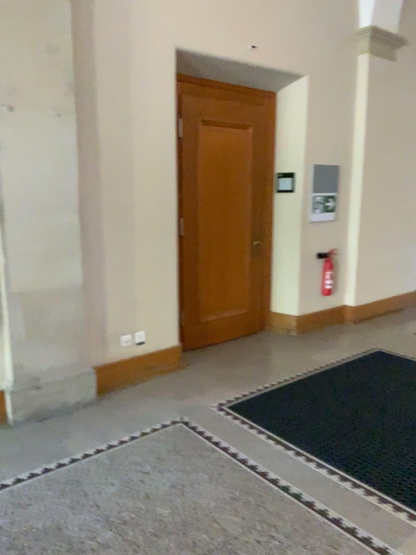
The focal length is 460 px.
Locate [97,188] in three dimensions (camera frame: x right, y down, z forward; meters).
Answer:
(-0.80, -0.60, 3.38)

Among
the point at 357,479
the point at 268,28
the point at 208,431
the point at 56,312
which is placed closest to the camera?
the point at 357,479

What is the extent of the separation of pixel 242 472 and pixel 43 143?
2.34 meters

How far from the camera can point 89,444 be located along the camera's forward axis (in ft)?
9.29

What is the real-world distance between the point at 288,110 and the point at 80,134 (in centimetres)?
239

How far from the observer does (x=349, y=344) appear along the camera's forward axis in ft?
15.2

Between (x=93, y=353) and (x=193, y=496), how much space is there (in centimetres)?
148

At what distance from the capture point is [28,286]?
3.04 meters

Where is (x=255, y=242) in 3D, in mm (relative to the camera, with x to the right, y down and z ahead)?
(510, -300, 4867)

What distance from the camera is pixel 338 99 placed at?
488cm

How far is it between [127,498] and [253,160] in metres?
3.38

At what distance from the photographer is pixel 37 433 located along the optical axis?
9.75 ft

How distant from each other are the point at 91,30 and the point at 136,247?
155 cm

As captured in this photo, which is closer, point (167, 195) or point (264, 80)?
point (167, 195)

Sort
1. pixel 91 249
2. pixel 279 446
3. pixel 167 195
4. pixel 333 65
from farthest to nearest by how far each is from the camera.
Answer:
pixel 333 65 → pixel 167 195 → pixel 91 249 → pixel 279 446

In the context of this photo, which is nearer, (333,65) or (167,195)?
(167,195)

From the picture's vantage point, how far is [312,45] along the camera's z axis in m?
4.52

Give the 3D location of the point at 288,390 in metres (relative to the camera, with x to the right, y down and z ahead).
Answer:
(0.63, 0.92, 3.60)

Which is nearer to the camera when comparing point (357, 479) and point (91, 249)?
point (357, 479)

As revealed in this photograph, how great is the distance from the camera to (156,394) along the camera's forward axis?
3.51 meters

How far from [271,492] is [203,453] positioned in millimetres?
496

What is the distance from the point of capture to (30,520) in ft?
7.21

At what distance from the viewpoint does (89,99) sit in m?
3.23
